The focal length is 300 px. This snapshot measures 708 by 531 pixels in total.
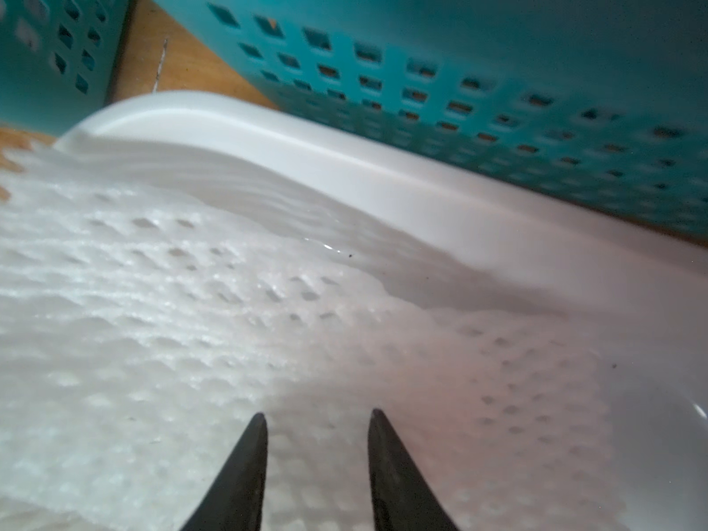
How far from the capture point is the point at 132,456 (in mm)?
84

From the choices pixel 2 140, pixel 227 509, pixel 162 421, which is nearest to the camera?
pixel 227 509

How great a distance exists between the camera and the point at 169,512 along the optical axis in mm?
88

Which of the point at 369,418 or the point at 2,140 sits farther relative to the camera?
the point at 2,140

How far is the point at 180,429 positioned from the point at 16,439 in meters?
0.043

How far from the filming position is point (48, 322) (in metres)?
0.073

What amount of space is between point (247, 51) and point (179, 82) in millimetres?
87

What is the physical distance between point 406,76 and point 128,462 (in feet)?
0.417

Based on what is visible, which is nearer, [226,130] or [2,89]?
[226,130]

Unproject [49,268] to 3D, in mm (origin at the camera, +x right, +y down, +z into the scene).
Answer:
(-81, 1, 70)

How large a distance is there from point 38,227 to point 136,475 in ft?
0.238

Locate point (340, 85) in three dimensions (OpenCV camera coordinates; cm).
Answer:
(-0.4, -4.8, 8.4)

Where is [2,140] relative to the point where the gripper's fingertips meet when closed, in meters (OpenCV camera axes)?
(-0.178, -0.111, 0.041)

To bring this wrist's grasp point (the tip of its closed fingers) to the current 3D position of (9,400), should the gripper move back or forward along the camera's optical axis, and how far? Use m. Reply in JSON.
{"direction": "back", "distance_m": 0.024}

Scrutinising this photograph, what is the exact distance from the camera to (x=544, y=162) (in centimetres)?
10.0

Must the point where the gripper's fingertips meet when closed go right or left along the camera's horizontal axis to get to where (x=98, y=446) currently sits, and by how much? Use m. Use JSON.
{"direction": "left", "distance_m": 0.065}

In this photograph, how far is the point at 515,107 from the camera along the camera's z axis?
0.244 feet

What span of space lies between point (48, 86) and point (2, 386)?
0.109 m

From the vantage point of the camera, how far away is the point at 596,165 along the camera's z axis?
9.4cm

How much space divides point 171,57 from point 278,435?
0.555 feet

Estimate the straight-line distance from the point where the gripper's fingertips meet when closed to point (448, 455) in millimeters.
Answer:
42

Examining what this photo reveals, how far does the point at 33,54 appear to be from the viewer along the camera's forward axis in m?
0.097

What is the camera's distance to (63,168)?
67 mm

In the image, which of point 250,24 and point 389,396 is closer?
point 250,24

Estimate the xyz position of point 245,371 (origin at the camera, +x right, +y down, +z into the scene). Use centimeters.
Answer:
(-3.4, 3.1, 8.9)

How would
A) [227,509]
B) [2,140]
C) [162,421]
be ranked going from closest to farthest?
[227,509] < [162,421] < [2,140]

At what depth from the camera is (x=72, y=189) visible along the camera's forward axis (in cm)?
6.7
